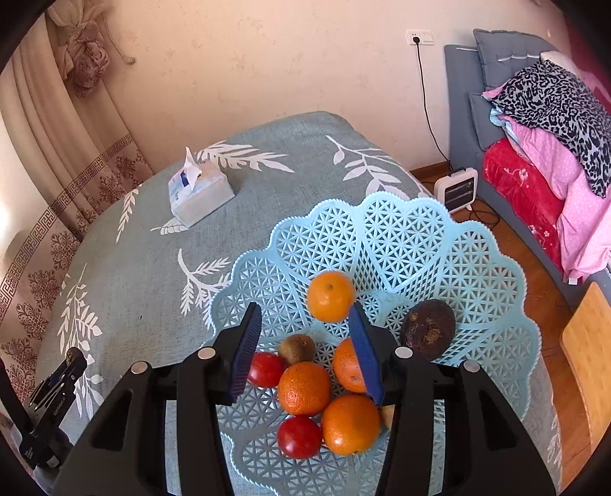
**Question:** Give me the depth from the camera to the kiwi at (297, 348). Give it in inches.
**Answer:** approximately 6.0 in

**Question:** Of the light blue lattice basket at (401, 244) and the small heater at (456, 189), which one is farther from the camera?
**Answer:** the small heater

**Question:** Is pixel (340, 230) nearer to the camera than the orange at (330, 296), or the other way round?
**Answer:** the orange at (330, 296)

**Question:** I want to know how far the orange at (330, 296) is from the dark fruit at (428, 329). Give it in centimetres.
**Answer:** approximately 6.6 cm

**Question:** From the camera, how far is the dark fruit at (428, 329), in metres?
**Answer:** approximately 0.125 m

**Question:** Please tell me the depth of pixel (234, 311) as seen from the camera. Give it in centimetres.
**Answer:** approximately 16.8 cm

